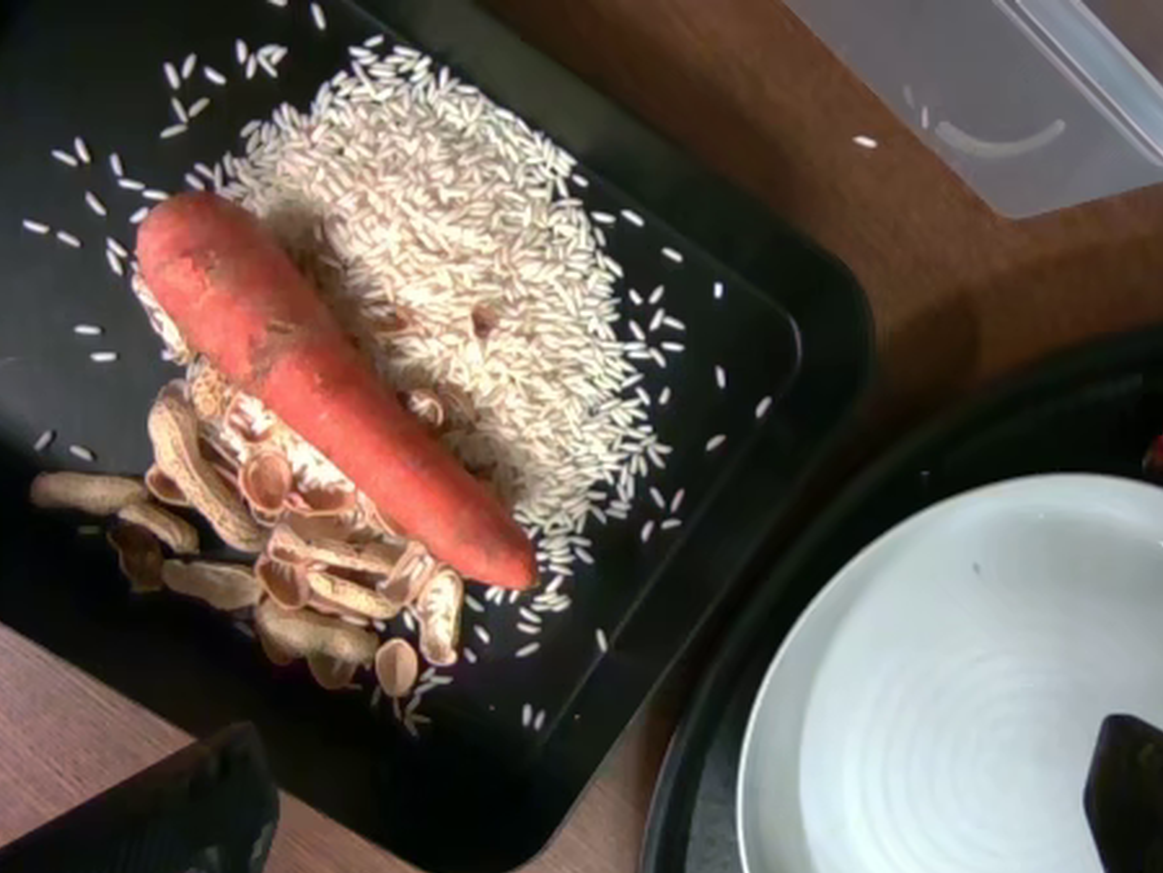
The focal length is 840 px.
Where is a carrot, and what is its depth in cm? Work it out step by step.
Position in the image: (314, 389)
Endpoints: (157, 205), (482, 581)
Apparent span = √((482 - 157)² + (581 - 205)²) = 497 px
True span ≈ 12.0 cm
Depth = focal length · true span / apparent span = 840 · 12.0 / 497 = 20.3 cm
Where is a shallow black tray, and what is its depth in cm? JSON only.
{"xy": [14, 130], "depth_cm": 22.7}
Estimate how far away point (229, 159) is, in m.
0.230
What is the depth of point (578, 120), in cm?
22.8
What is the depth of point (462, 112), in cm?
23.3
